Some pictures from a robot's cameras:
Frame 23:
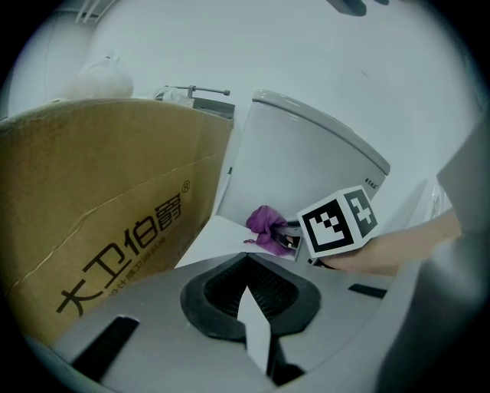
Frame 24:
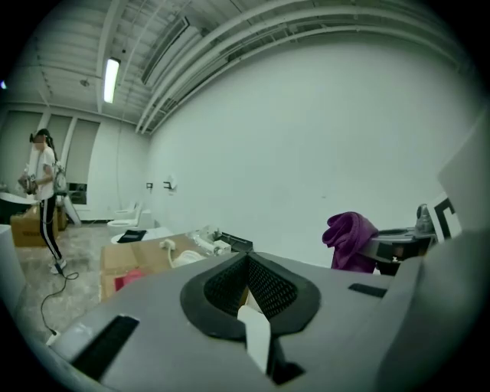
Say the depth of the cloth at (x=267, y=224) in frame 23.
232 mm

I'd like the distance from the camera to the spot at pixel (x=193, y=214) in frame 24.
1155 mm

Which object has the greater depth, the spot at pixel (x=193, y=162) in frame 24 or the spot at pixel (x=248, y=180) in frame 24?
the spot at pixel (x=193, y=162) in frame 24

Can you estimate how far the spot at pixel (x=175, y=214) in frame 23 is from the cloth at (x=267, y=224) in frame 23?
236 mm

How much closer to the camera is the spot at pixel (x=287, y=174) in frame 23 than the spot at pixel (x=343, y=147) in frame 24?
267 mm

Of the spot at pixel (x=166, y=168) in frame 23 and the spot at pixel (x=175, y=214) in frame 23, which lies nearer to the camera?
the spot at pixel (x=166, y=168) in frame 23

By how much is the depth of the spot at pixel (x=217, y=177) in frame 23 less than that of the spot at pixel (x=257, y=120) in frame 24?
328 mm

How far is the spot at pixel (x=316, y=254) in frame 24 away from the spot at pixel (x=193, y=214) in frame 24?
1127 mm

